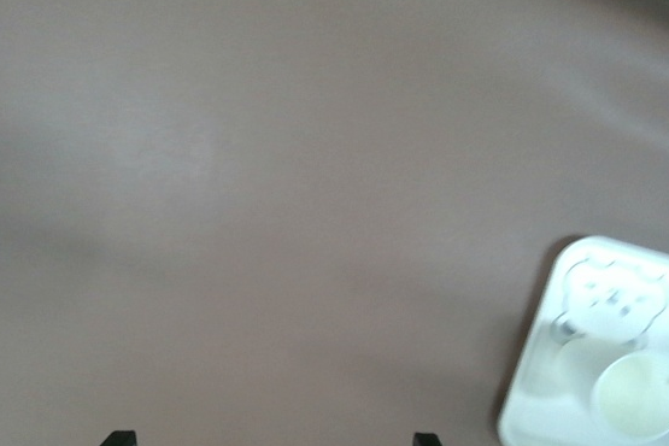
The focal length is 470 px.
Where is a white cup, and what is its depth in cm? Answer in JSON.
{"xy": [639, 393], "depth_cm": 37.3}
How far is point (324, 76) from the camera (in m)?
0.419
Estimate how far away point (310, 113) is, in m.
0.423
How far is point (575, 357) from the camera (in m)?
0.436
